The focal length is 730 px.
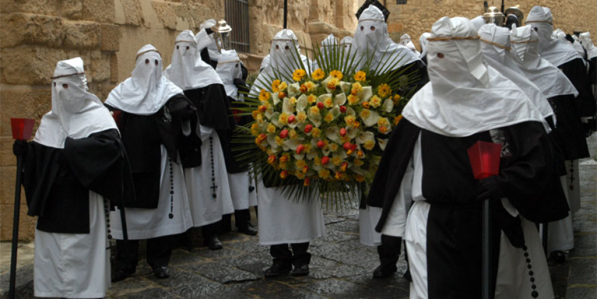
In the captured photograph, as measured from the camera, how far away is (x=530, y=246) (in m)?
3.81

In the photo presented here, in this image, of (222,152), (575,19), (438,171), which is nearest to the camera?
(438,171)

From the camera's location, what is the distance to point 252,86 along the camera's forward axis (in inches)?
256

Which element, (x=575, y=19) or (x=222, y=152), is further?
(x=575, y=19)

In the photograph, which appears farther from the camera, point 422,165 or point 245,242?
point 245,242

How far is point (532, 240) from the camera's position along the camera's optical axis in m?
3.83

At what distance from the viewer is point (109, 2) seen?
8.20 metres

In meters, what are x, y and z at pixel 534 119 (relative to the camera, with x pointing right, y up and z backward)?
(1.18, 0.15, -3.65)

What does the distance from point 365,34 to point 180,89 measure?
1914mm

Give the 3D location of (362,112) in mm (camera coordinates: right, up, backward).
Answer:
(440, 253, -5012)

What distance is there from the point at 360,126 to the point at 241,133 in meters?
3.08

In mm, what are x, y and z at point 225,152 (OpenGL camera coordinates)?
(-836, -35, -8391)

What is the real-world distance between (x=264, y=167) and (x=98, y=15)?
3419 millimetres

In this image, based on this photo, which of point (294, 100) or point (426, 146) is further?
point (294, 100)

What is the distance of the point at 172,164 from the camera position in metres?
7.01

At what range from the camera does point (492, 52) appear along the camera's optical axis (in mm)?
5727

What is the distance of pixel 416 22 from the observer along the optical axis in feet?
102

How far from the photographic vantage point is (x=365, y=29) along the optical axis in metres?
6.93

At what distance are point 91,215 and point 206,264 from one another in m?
1.97

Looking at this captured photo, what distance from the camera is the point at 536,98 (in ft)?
16.7

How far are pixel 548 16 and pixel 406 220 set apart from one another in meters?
4.72

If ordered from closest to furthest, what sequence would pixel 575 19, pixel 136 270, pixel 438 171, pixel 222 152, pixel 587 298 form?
pixel 438 171 < pixel 587 298 < pixel 136 270 < pixel 222 152 < pixel 575 19

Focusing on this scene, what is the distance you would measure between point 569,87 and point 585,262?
153 centimetres
